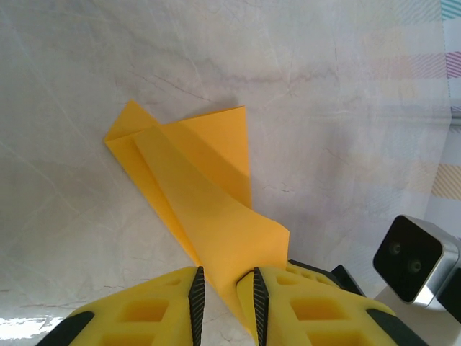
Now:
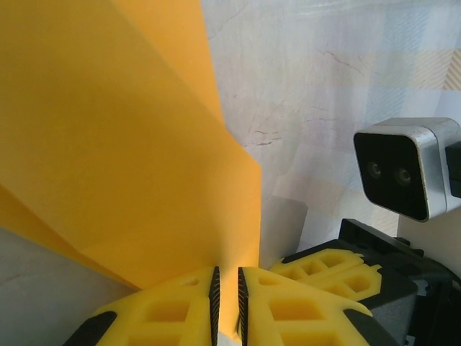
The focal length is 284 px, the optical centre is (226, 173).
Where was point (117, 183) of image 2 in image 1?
[225, 185]
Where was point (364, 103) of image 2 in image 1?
[351, 185]
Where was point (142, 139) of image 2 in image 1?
[237, 170]
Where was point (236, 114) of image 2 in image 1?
[273, 171]
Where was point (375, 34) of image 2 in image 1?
[359, 143]
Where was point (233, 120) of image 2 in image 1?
[271, 173]
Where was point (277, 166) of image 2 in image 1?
[290, 207]
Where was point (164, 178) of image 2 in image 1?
[241, 190]
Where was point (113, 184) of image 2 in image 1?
[224, 185]
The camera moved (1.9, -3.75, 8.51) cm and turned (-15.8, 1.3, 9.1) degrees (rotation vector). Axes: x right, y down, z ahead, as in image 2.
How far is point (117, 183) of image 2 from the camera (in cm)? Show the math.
Same point in image 1: (225, 185)
Lens distortion: small
With the camera's turn undone = (225, 185) rotated by (15.8, -1.3, -9.1) degrees = (214, 106)
Parallax in x = 214 - 117 = 97 px
Pixels from centre = 214 - 226 = -12 px
Depth = (focal length × move right - pixels from centre × move ahead) / parallax = (284 × 1.9 - (-12) × 8.51) / 97 = (539.6 - (-102.12)) / 97 = 641.72 / 97 = 6.6 cm
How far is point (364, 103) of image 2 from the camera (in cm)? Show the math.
Same point in image 1: (351, 185)
Lens distortion: small
With the camera's turn undone = (351, 185) rotated by (15.8, -1.3, -9.1) degrees = (342, 86)
Parallax in x = 342 - 364 = -22 px
Pixels from centre = 342 - 226 = 116 px
Depth = (focal length × move right - pixels from centre × move ahead) / parallax = (284 × 1.9 - 116 × 8.51) / (-22) = (539.6 - 987.16) / (-22) = -447.56 / (-22) = 20.3 cm
